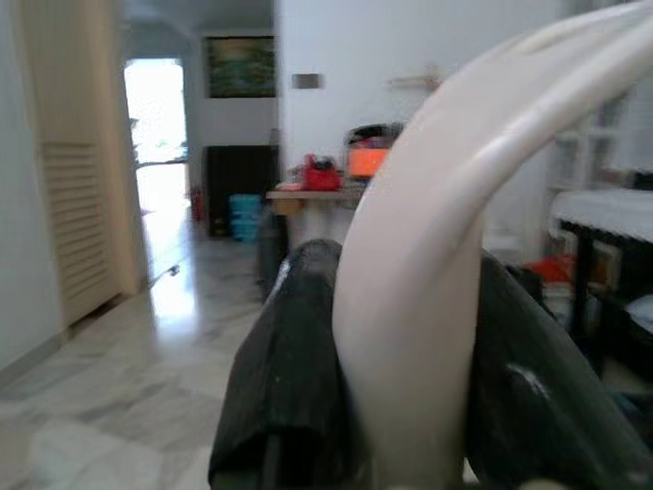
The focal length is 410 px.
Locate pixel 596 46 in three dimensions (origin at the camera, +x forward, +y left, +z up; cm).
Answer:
(6.7, -4.3, 3.1)

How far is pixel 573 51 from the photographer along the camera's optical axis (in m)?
0.068

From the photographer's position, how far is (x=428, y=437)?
0.060 metres

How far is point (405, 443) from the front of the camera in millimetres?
60

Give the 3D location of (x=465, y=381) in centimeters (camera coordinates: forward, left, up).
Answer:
(6.0, -2.0, -2.1)

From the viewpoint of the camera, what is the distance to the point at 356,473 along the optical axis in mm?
64

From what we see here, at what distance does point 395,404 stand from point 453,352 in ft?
0.036

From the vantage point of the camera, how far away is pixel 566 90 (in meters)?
0.067

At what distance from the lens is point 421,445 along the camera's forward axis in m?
0.061

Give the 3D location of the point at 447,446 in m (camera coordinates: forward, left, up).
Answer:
(0.062, -0.018, -0.031)

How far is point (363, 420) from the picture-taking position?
0.060 m

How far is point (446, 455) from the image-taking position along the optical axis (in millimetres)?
63

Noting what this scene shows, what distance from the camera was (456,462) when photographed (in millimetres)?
64
